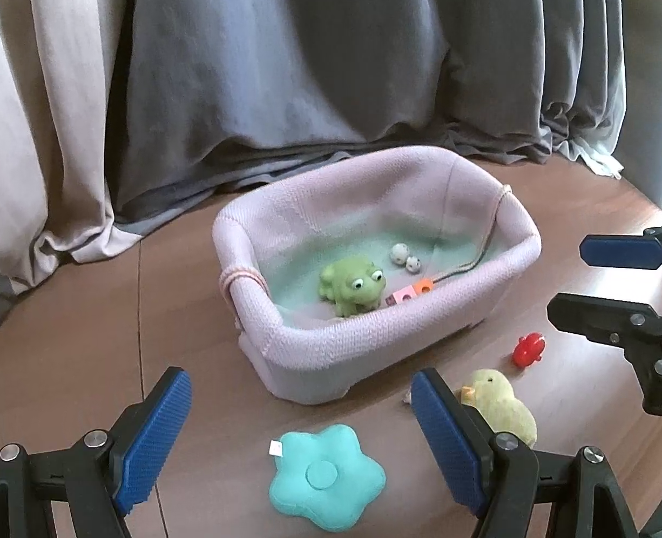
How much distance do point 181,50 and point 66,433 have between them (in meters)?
0.393

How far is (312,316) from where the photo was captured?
0.917 feet

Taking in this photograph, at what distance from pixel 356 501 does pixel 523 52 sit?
558mm

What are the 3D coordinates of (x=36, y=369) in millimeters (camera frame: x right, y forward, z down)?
(-337, 259, 114)

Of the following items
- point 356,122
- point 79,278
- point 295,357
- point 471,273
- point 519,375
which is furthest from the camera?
point 356,122

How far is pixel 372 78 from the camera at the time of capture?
0.409 m

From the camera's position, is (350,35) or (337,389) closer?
(337,389)

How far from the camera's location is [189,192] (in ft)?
1.407

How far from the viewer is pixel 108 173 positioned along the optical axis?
0.356m

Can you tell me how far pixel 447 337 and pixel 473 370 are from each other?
39 mm

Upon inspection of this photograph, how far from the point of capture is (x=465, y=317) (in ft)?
0.783

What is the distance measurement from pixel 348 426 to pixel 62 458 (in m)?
0.190

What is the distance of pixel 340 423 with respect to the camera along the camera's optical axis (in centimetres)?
23.6

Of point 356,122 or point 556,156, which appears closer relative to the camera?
point 356,122

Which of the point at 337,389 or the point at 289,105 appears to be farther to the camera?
the point at 289,105

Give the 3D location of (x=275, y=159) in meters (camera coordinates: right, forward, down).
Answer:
(-0.080, 0.469, -0.162)

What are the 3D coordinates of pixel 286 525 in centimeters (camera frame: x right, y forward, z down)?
(-2.7, 18.0, 17.8)

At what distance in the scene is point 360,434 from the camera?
0.750ft

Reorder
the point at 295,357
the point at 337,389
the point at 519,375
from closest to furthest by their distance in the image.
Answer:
the point at 295,357 → the point at 337,389 → the point at 519,375

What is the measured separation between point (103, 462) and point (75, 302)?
0.379m

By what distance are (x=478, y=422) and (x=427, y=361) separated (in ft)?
0.636

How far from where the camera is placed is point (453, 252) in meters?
0.313

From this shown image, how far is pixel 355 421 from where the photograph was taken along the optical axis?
0.775ft
